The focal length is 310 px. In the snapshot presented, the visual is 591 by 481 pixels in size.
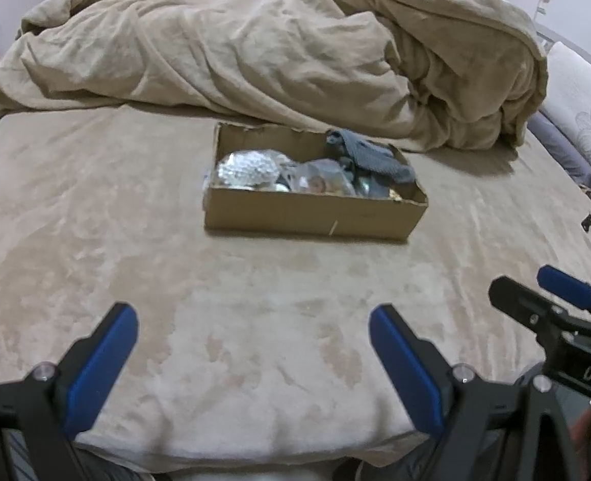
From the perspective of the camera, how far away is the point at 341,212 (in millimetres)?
335

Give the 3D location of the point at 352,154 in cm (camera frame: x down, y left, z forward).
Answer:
(-10.5, -7.3, 37.5)

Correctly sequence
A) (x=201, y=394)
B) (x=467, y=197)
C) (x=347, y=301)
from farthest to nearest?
(x=467, y=197) → (x=347, y=301) → (x=201, y=394)

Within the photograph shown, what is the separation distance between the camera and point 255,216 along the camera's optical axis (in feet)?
1.08

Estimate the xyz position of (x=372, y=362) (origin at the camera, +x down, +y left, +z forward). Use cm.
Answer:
(12.0, -7.9, 28.8)

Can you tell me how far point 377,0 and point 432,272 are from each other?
50.7cm

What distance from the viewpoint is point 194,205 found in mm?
355

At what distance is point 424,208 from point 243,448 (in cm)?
31.1

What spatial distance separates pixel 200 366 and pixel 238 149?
27.0 centimetres

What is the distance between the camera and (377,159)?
1.183 feet

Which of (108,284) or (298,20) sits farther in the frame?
(298,20)

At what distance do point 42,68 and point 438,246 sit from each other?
74.9 centimetres

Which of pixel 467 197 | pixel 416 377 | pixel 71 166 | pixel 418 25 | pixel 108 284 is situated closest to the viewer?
pixel 416 377

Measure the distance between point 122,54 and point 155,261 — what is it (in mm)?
380

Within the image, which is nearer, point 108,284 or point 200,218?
point 108,284

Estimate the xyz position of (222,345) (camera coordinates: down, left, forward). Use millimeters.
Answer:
(94, 63, 264)

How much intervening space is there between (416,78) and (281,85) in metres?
0.28

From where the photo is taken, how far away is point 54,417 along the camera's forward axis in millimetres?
50

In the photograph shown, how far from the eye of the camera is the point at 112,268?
27.7cm

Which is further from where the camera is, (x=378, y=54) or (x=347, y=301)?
(x=378, y=54)

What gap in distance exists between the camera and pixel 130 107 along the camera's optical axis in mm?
471

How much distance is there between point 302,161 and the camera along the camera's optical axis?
0.42 m

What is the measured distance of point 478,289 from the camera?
0.37 meters
